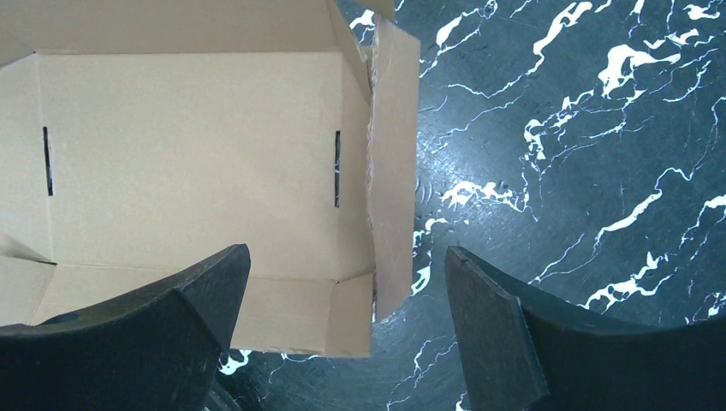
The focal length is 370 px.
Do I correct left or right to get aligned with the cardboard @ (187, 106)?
left
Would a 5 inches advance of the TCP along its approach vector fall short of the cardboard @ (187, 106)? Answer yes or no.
yes
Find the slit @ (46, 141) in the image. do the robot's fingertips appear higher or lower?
lower
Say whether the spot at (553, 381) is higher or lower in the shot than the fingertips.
lower
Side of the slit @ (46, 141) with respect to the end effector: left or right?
left
